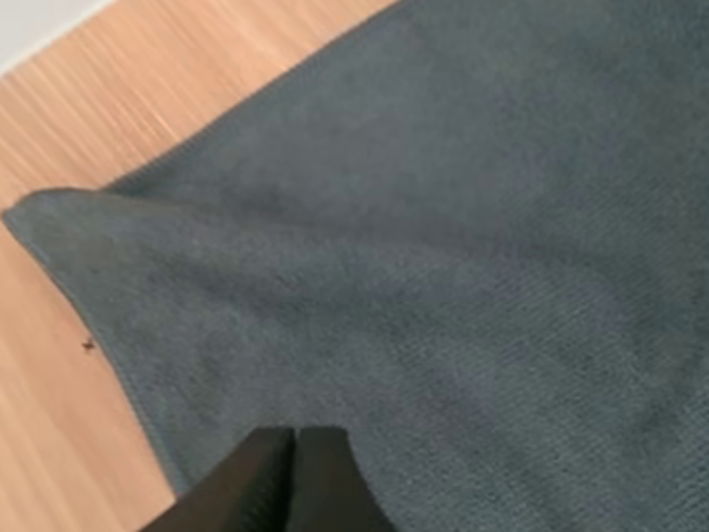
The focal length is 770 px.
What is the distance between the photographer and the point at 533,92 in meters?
0.255

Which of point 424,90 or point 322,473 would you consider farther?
point 424,90

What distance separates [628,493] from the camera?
21.3cm

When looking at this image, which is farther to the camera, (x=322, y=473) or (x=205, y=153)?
(x=205, y=153)

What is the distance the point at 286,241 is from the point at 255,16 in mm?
91

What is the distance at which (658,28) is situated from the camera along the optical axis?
0.255 m

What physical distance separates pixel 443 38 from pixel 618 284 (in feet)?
0.342

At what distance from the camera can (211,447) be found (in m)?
0.237

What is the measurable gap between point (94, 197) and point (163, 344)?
6.1 centimetres

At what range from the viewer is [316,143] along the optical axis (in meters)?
0.262

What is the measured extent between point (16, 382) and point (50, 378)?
0.039 feet

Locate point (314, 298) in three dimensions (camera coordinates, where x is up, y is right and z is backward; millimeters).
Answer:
(-10, -12, -246)

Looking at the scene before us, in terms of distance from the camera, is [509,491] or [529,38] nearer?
[509,491]

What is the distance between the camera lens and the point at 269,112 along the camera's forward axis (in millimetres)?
269

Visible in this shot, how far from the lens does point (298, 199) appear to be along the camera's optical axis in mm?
257

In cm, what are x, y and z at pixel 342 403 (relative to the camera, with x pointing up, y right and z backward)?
(-4.2, -0.3, -23.4)

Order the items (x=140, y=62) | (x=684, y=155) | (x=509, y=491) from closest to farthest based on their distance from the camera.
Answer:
(x=509, y=491), (x=684, y=155), (x=140, y=62)

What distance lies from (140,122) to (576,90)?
15.3cm

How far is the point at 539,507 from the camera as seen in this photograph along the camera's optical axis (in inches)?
8.50

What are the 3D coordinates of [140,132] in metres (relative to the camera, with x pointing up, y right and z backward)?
(0.048, -0.077, -0.279)

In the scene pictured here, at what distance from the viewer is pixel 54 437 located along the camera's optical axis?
0.250 m

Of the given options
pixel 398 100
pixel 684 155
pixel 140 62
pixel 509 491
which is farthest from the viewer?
pixel 140 62

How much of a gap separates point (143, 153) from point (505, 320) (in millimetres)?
140
